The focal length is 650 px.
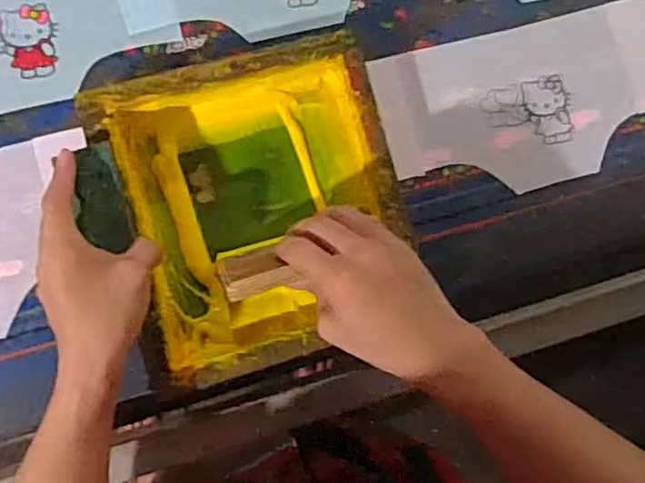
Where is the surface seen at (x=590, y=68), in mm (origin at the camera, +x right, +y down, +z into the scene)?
(247, -159, 595)

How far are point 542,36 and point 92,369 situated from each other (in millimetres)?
478

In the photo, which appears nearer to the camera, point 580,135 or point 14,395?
point 14,395

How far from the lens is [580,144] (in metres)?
0.592

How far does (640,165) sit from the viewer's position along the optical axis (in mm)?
599

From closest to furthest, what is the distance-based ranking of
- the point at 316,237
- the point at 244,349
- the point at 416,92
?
the point at 316,237, the point at 244,349, the point at 416,92

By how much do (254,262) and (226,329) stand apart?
0.314ft

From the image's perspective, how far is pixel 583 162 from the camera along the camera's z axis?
59.3cm

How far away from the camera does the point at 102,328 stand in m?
0.420

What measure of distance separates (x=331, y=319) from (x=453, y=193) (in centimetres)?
20.9

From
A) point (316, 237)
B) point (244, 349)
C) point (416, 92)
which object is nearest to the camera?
point (316, 237)

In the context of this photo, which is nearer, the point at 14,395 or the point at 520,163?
the point at 14,395

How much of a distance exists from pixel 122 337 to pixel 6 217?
18.3cm

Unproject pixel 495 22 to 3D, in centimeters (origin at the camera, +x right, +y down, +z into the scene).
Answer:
(16.0, -20.2, 59.7)

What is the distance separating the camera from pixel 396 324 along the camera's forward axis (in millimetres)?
419

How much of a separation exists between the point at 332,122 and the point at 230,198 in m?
0.111

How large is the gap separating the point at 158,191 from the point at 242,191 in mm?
70

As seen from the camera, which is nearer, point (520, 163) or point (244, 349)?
point (244, 349)

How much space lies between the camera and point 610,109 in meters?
0.600

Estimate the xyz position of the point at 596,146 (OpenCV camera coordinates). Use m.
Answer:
(0.252, -0.087, 0.594)

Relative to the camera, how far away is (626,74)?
1.980ft

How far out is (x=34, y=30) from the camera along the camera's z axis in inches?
21.62

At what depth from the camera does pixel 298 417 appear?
55.8 centimetres
